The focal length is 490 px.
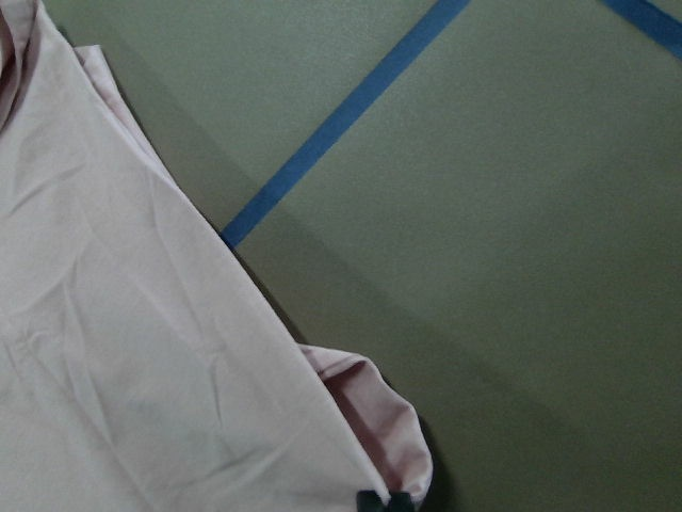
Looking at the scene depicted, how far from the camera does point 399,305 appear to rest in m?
0.18

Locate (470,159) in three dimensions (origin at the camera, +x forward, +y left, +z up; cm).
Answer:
(18.3, -4.7, 3.5)

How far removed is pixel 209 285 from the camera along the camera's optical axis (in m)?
0.20

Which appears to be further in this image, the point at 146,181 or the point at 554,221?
the point at 146,181

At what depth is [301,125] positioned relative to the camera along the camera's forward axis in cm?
20.6

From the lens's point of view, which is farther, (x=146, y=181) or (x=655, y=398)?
(x=146, y=181)

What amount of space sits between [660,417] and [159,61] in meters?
0.25

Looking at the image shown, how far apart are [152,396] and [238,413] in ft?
0.14

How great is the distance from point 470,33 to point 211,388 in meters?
0.17

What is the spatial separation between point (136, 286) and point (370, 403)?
114 millimetres

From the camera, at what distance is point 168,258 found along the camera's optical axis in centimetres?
21.1

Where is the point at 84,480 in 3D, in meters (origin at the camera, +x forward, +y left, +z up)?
(0.220, 0.115, -0.101)

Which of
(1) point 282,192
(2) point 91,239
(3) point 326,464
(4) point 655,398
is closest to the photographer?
(4) point 655,398

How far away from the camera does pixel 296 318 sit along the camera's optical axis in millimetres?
197

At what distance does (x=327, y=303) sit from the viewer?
0.19 metres

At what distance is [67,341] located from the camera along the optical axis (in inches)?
9.06

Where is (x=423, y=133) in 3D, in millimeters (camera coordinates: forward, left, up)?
(189, -31, 46)

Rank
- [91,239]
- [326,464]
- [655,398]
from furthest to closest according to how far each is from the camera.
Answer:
[91,239] > [326,464] > [655,398]

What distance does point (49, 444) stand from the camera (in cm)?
22.8

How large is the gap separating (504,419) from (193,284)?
5.17 inches

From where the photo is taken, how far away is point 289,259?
7.91 inches

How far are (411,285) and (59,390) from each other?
0.17 m

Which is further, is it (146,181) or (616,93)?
(146,181)
